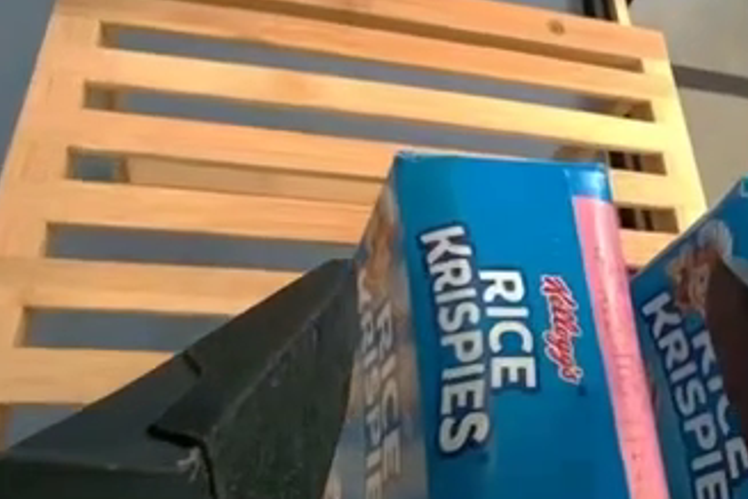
Distance from the claw tips to the blue box at <497, 486> is estimated at 3 centimeters.
